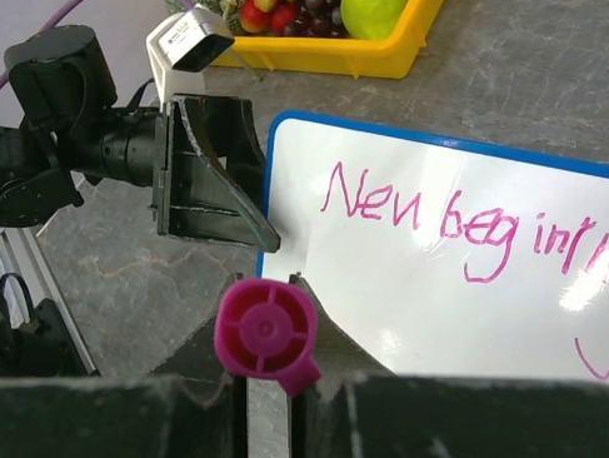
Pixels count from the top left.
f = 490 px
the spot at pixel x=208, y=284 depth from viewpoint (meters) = 0.508
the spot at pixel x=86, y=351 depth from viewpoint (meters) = 0.547
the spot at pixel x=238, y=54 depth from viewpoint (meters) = 0.588
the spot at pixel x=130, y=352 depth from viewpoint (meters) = 0.516
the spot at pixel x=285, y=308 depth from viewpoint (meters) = 0.083
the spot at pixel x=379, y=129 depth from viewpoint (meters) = 0.305
